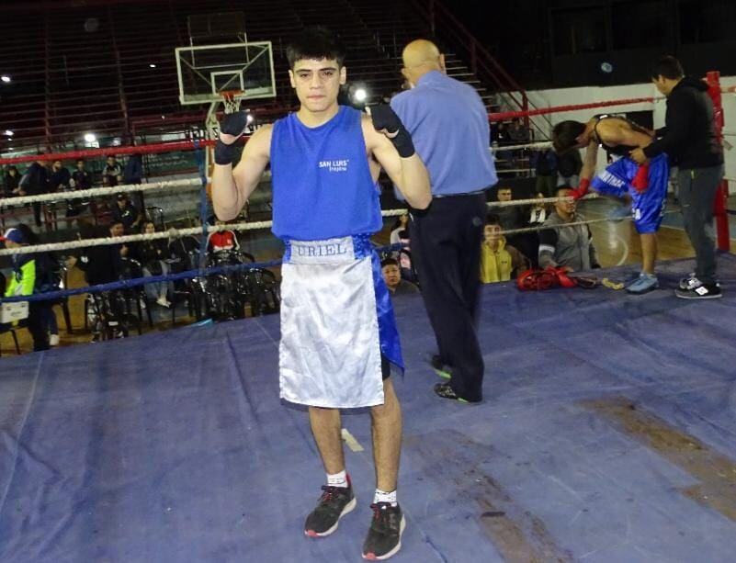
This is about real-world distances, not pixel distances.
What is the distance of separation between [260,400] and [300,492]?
2.49 feet

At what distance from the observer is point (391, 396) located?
193 centimetres

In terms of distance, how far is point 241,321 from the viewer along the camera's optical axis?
394cm

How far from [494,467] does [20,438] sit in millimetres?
1706

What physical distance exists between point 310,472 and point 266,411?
537 mm

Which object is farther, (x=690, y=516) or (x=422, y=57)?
(x=422, y=57)

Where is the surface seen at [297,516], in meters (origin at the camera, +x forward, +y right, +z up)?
(2.04, -0.19, -0.64)

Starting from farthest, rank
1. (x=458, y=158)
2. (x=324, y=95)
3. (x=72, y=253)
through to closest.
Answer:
(x=72, y=253), (x=458, y=158), (x=324, y=95)

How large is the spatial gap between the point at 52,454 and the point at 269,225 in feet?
5.73

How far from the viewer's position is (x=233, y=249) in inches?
253

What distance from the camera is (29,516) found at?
2156 mm

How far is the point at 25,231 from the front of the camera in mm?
5367

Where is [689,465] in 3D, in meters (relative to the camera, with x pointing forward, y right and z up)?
(2.12, 0.91, -0.52)

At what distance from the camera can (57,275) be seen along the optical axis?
6.61m

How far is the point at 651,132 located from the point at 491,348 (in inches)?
62.9

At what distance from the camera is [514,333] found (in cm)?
338

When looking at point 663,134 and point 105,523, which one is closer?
point 105,523

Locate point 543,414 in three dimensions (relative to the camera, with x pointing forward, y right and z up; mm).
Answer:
(2518, 588, -446)

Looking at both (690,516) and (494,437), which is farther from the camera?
(494,437)

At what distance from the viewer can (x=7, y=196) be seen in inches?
410

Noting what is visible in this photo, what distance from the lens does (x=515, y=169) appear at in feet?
37.1

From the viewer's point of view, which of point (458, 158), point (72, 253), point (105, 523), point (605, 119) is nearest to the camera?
point (105, 523)

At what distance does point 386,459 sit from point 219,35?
39.3 feet
